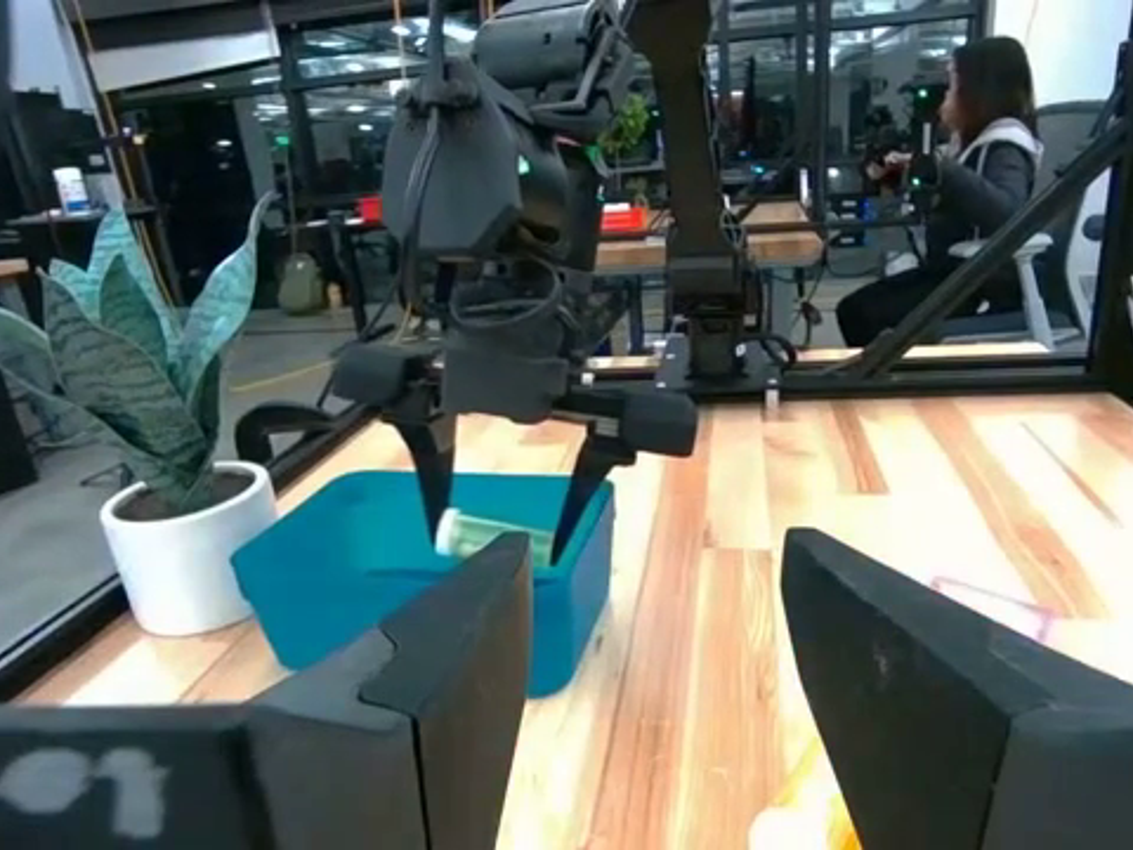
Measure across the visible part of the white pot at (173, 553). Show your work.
Physical size ≈ 7.9 cm
Opposite edges: (119, 571), (256, 535)
Size in the image = √((256 − 119)² + (571 − 535)²) = 142 px
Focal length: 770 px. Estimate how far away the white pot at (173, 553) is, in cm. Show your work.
Distance = focal length × physical size / size in the image = 770 × 7.9 / 142 = 42.8 cm
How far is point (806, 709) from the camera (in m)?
0.351
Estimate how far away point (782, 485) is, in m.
0.581
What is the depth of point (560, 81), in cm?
35.6
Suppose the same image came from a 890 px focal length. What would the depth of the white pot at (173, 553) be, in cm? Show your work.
Distance = focal length × physical size / size in the image = 890 × 7.9 / 142 = 49.5 cm
